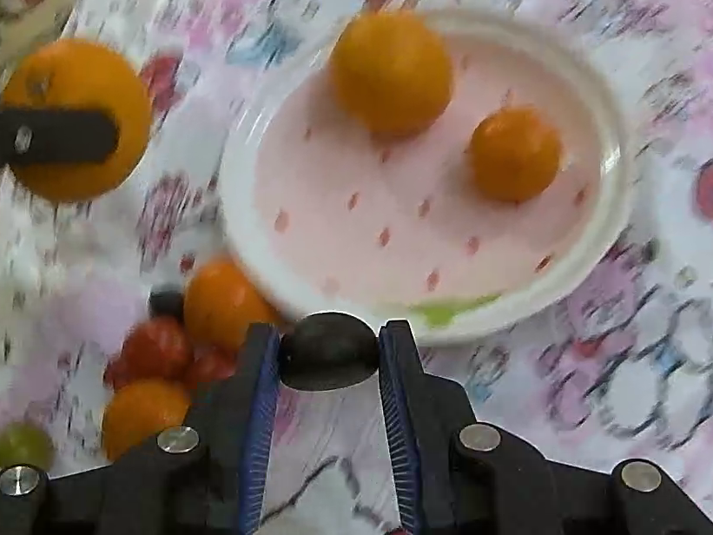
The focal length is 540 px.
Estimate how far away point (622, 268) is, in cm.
19.8
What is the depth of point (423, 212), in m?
0.253
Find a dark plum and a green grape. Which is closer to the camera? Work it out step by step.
Dark plum: at (331, 348), depth: about 11.9 cm
Green grape: at (23, 446), depth: about 20.1 cm
Depths: 11.9 < 20.1
Answer: dark plum
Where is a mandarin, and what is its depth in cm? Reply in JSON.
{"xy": [144, 413], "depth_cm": 19.7}
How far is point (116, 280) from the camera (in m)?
0.266
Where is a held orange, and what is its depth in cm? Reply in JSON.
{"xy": [93, 75], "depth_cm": 16.7}
